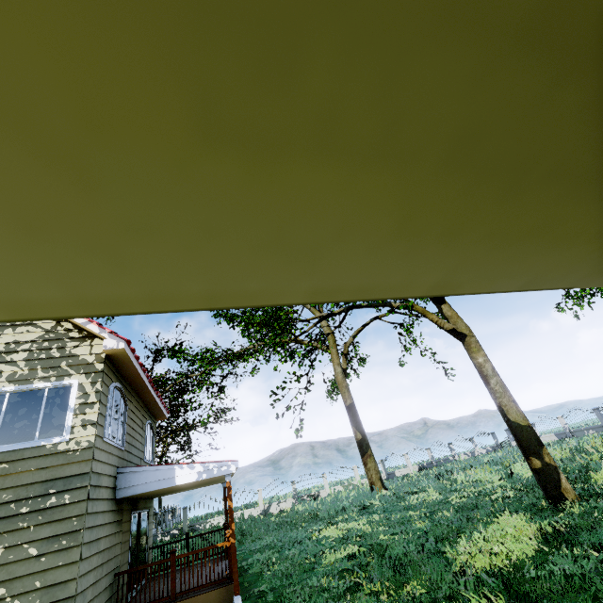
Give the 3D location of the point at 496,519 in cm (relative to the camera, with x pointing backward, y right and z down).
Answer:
(-899, 580, 651)

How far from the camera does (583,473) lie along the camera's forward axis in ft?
38.2

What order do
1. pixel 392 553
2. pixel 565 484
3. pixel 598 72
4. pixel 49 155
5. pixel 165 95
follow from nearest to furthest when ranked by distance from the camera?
pixel 165 95, pixel 49 155, pixel 598 72, pixel 392 553, pixel 565 484

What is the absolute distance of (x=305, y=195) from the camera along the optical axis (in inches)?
26.2

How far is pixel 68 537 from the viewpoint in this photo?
231 inches

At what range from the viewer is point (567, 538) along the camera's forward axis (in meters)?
6.43

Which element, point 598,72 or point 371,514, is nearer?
point 598,72

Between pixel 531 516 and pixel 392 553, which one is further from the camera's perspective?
pixel 531 516

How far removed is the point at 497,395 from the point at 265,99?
1333cm

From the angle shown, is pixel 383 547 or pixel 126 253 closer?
pixel 126 253

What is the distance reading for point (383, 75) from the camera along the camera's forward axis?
491mm

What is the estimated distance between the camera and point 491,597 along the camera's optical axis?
4.80 metres

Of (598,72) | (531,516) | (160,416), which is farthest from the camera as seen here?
(160,416)

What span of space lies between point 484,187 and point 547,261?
2.25ft

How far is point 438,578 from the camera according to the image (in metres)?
5.82

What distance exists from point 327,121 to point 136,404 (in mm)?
12355

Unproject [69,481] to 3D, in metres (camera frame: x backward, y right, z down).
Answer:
(-6.31, -4.86, 3.78)

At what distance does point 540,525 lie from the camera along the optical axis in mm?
6977

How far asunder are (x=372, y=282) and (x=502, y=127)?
1.79 ft

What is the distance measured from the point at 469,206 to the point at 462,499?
16.8m

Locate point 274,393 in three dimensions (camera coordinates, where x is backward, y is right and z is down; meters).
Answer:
(-13.87, -1.24, 4.23)

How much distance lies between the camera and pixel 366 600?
605cm

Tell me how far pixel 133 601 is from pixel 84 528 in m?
4.54
